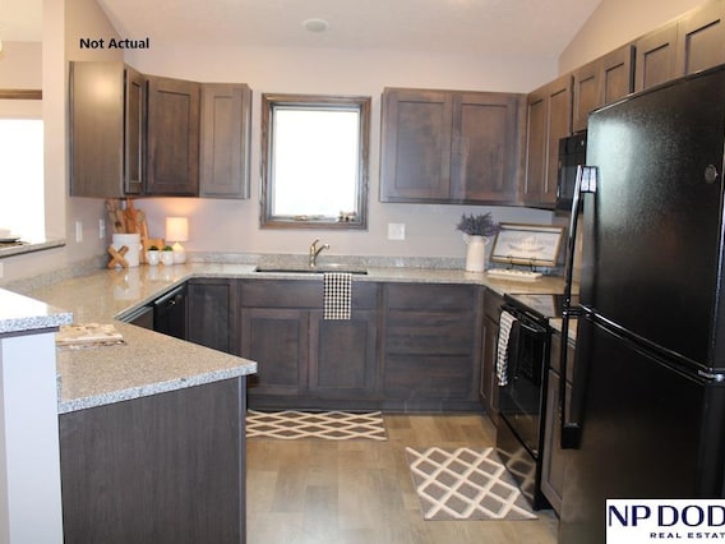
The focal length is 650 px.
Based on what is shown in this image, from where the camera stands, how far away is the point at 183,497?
1767 mm

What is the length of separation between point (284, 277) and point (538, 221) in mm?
1922

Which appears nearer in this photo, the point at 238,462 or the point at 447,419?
the point at 238,462

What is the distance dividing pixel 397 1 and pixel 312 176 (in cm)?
134

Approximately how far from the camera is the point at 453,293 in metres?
4.14

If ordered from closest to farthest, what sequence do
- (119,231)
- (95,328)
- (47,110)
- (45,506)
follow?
(45,506) → (95,328) → (47,110) → (119,231)

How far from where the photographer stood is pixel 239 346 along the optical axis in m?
4.13

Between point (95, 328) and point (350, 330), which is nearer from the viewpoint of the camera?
point (95, 328)

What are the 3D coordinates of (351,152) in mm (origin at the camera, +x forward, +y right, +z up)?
(4692, -79, 866)

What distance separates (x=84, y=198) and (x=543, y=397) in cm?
290

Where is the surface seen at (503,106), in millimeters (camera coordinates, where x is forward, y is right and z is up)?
(4276, 935, 1095)

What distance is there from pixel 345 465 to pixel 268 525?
2.31 feet

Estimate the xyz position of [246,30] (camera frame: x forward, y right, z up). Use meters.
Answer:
(4.35, -0.78, 1.62)

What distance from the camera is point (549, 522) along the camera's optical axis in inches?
111

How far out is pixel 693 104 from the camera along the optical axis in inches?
60.4

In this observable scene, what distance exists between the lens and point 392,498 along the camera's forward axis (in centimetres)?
299

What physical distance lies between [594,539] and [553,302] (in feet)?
4.56

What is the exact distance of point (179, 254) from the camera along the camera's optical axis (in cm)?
454

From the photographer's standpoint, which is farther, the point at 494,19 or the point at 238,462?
the point at 494,19

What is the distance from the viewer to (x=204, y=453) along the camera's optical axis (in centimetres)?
179

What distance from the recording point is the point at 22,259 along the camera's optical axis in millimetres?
3200

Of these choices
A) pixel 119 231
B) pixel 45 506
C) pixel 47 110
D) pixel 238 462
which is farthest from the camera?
pixel 119 231

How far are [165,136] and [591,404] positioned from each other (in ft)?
10.3
